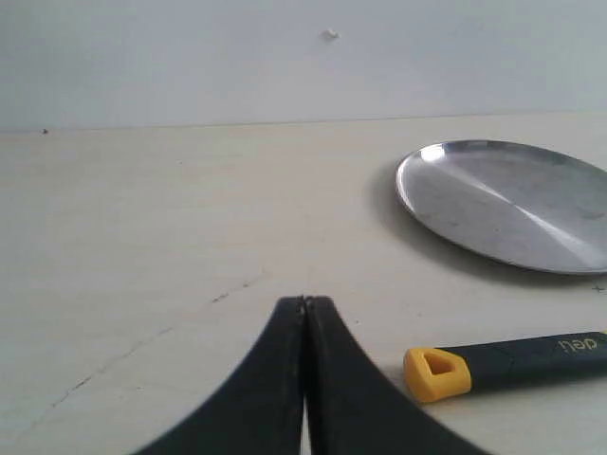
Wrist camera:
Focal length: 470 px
In camera coordinates, the spot at pixel (244, 70) has a depth of 66.1 cm.
Straight-line distance, the spot at pixel (398, 318) to the spot at pixel (485, 263): 11.5 cm.
The depth of the spot at pixel (294, 81) exceeds that of the spot at pixel (101, 402) by 37.4 cm.
In camera coordinates, the spot at pixel (398, 318) has a depth of 37.1 cm.
The depth of the spot at pixel (517, 413) is 30.2 cm.
The Euclidean distance from the spot at pixel (101, 402) to the spot at pixel (517, 413) measures 26.8 cm.
Between the spot at pixel (244, 70) and the spot at pixel (245, 404), the distance is 63.5 cm.
